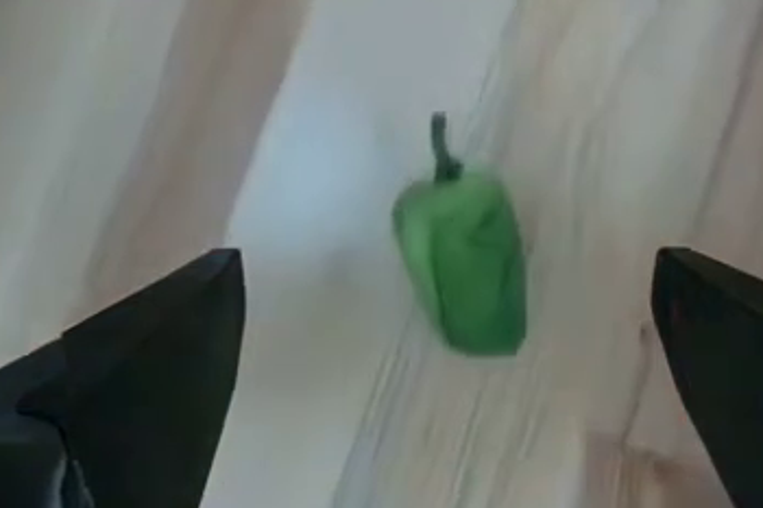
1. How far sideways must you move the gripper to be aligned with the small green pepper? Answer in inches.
Right by 0.2 inches.
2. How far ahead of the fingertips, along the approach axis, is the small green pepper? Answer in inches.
Around 1.1 inches.
